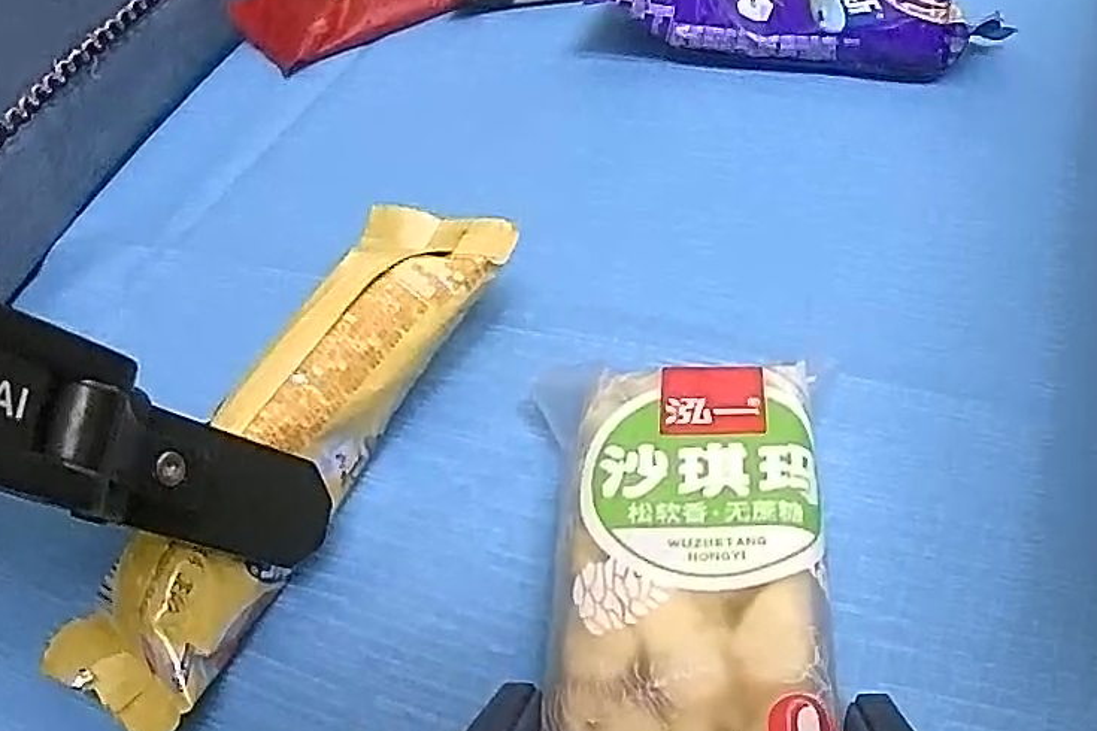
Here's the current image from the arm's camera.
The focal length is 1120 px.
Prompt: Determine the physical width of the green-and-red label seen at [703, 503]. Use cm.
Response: 3.3 centimeters.

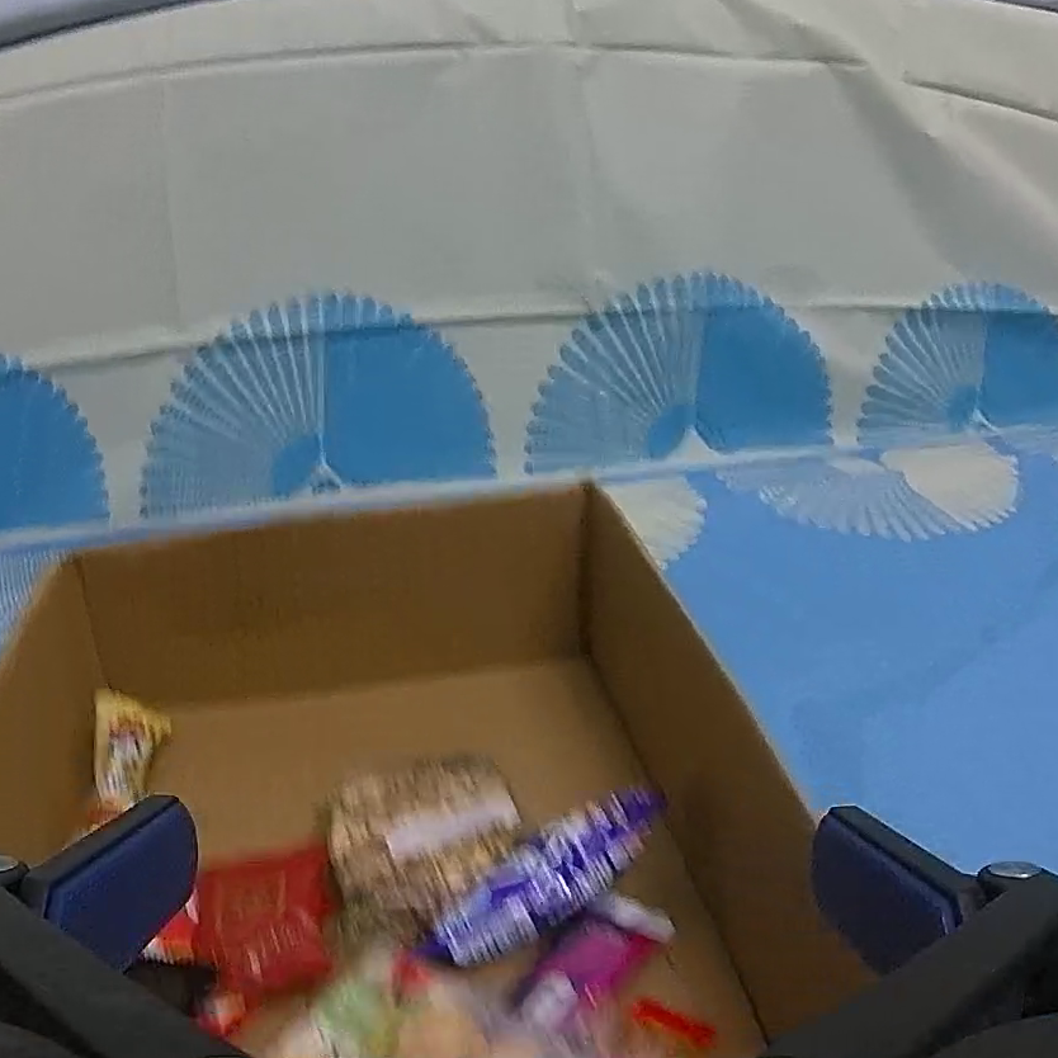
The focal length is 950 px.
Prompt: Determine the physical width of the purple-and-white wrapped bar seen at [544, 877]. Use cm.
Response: 3.4 centimeters.

